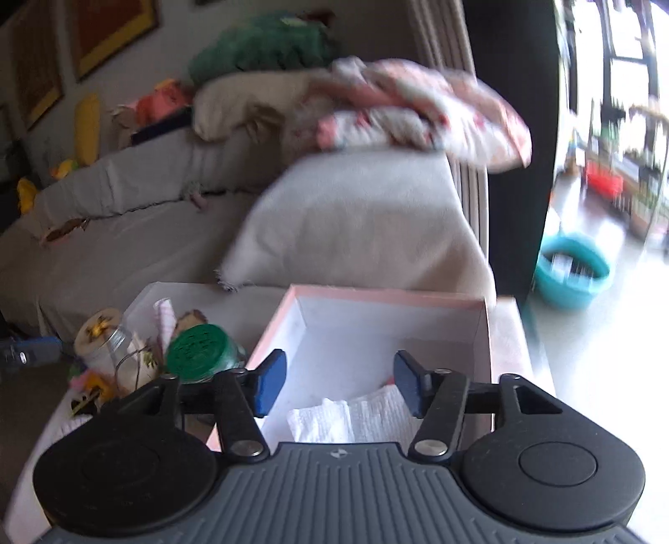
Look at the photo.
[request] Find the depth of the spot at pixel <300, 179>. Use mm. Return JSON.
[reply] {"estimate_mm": 381}
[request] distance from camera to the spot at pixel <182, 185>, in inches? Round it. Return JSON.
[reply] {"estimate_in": 41}
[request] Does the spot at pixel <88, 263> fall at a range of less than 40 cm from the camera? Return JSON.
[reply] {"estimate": false}
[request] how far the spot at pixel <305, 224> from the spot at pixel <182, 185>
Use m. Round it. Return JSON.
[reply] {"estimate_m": 0.94}
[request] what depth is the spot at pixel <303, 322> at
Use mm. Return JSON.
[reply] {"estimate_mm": 345}
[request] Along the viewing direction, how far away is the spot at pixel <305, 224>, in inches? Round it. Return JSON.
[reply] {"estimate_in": 14}
